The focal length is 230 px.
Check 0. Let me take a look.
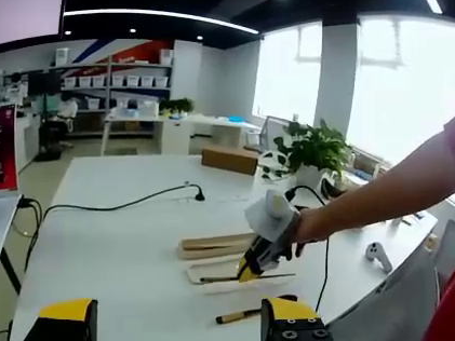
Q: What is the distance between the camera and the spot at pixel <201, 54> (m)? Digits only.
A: 5.62
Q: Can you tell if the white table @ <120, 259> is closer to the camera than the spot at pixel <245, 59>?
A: yes
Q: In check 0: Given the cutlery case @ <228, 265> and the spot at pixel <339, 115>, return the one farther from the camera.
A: spot at pixel <339, 115>
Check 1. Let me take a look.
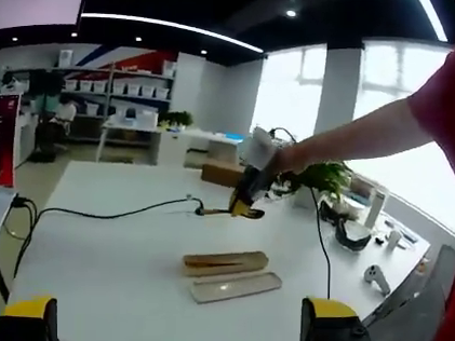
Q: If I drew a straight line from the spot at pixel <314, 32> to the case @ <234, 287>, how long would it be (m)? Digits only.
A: 4.21
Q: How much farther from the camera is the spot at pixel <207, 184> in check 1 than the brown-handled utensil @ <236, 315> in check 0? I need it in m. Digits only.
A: 0.80
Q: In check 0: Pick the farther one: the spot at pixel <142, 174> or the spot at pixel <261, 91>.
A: spot at pixel <261, 91>
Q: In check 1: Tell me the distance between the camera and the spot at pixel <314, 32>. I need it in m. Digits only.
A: 3.28
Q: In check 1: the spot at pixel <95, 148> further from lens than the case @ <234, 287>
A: yes
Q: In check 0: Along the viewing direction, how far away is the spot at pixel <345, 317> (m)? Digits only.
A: 0.39
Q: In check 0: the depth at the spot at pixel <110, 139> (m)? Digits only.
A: 4.46
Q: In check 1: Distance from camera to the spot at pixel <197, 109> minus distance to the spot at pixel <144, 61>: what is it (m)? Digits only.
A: 0.88
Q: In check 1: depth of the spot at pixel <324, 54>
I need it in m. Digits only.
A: 3.33
